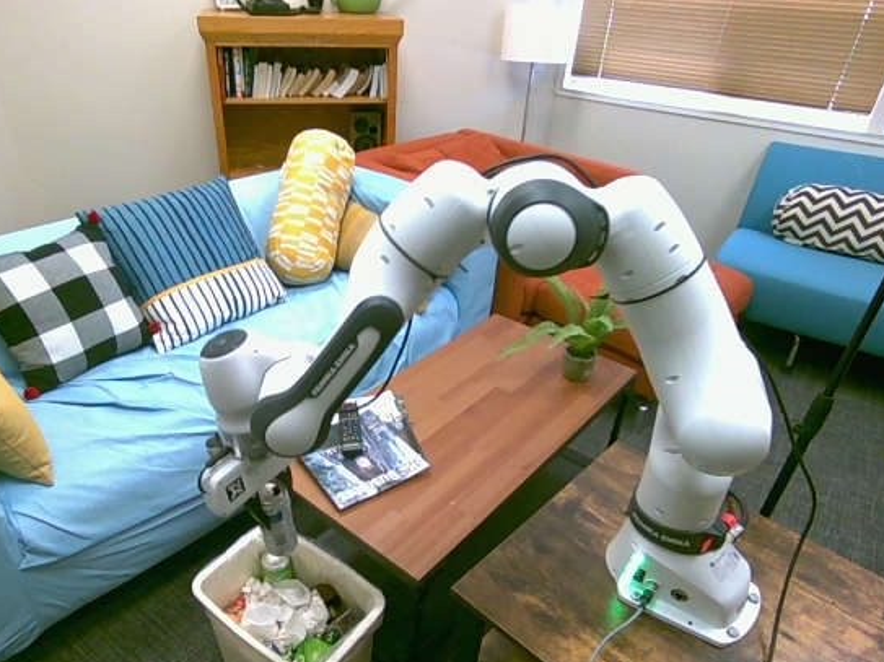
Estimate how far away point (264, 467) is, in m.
0.987
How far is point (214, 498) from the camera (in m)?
0.929
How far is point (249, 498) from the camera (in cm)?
99.2
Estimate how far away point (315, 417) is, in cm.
80.0
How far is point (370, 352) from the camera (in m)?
0.769
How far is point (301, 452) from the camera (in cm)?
82.4
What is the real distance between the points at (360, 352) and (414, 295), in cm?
9.4
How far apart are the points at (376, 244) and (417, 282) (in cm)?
6.5
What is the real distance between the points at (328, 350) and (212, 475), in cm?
29.1
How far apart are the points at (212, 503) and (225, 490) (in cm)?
2.8
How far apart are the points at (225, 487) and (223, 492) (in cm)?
0.8
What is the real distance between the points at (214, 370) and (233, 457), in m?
0.156
